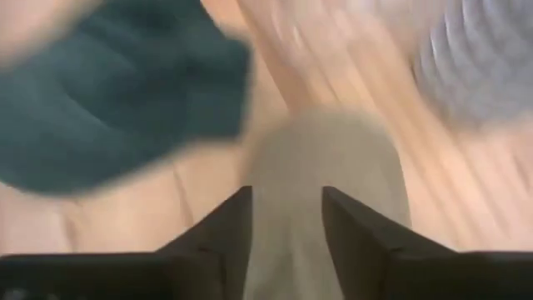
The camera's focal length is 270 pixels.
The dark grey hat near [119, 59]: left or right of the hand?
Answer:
Hmm, left.
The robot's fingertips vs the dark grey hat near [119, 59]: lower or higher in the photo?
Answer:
The robot's fingertips are lower in the photo.
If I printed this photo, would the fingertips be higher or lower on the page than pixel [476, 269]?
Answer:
In the photo, the fingertips appear higher than pixel [476, 269].
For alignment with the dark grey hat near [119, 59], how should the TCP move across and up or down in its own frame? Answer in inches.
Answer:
The gripper should go 5.5 in left and 1.9 in up.
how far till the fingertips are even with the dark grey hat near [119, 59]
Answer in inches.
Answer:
Around 6.1 in to go.
